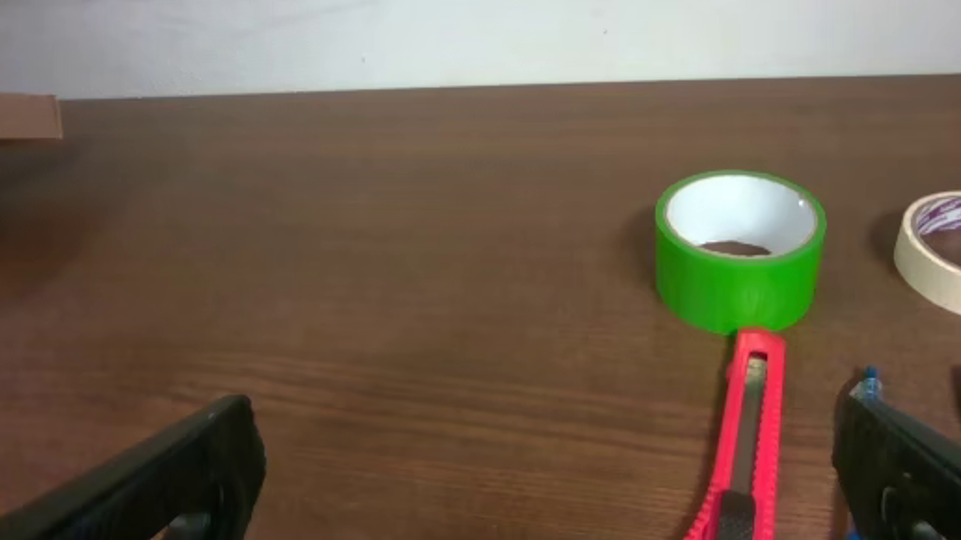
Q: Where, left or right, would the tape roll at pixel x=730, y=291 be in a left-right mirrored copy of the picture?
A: left
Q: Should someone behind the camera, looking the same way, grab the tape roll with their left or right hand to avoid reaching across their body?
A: right
